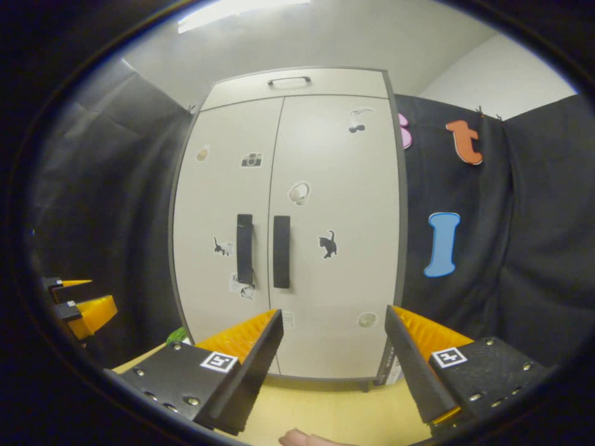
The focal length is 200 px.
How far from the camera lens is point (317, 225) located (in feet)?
1.24

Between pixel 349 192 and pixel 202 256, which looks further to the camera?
pixel 202 256

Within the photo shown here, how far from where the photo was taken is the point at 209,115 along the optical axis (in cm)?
44.1

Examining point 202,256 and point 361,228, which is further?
point 202,256

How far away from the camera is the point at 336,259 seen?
1.212ft

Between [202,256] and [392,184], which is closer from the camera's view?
[392,184]

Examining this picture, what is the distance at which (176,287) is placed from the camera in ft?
1.57

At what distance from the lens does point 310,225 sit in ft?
1.24

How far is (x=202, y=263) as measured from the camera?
45.7 cm

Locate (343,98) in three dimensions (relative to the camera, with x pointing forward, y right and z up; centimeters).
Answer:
(37.8, 9.2, 33.7)

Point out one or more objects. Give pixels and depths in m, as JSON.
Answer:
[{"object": "cabinet", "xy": [290, 223], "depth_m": 0.387}, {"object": "black cat", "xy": [327, 243], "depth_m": 0.373}]

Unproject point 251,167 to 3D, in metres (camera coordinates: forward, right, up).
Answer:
(0.409, -0.102, 0.135)

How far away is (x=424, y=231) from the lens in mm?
669

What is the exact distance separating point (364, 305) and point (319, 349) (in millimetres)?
175

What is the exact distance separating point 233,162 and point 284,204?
0.553 feet

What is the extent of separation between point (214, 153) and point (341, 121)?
1.001 feet

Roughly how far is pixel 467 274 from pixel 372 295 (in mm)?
638

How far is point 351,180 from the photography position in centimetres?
36.4
